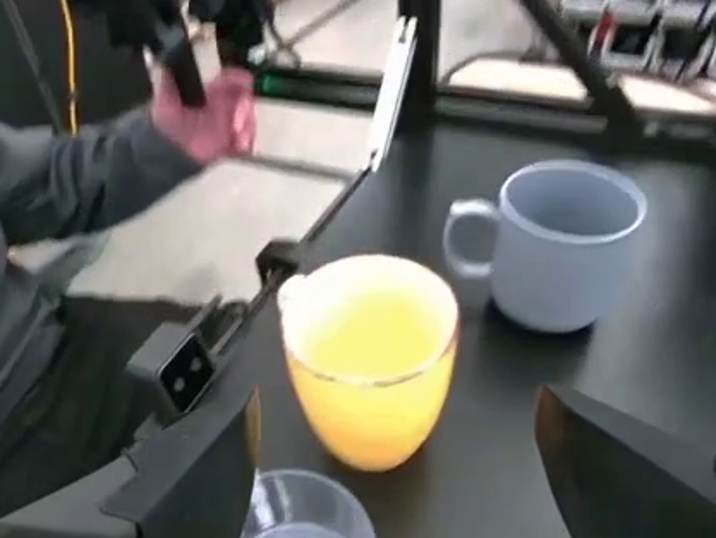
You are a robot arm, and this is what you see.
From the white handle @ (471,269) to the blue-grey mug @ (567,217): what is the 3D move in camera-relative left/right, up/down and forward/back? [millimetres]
right 62; up 34; back 19
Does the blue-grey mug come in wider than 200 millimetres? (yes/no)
No.
